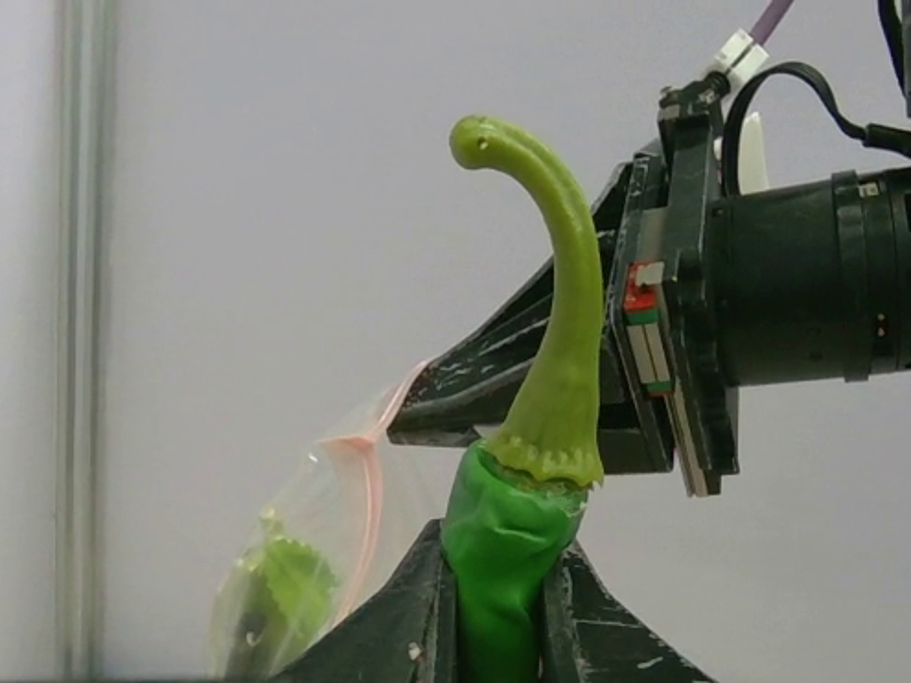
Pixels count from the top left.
Question: What's the sideways correction so the jaws line up with the green vegetable @ x=532, y=470?
Answer: right by 0.5 cm

